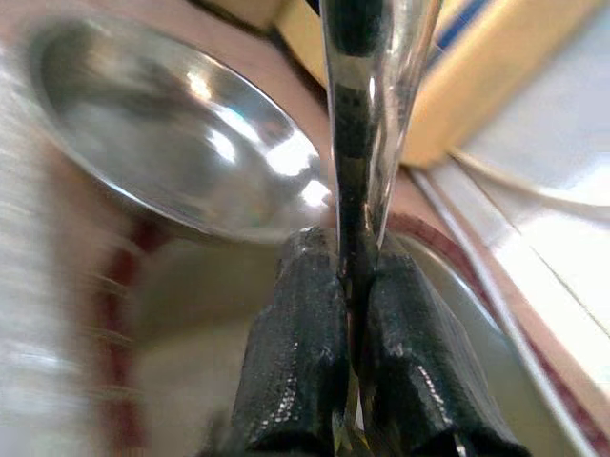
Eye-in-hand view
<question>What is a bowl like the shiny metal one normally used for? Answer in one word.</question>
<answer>Food</answer>
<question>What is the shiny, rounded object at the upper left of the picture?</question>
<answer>A metal bowl</answer>
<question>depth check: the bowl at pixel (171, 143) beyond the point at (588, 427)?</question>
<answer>No</answer>
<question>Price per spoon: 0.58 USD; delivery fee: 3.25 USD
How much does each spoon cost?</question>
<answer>0.58 USD</answer>
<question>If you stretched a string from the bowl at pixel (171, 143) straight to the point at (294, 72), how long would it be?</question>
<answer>About 241 mm</answer>
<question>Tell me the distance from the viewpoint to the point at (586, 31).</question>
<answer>About 374 mm</answer>
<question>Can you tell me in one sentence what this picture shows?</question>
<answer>A close-up of dark gripper fingers holding a shiny metal utensil, with a shiny metal bowl and a pale, red-rimmed round dish or plate behind them.</answer>
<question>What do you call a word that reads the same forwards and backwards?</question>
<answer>A palindrome</answer>
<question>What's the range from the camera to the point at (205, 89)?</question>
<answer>About 250 mm</answer>
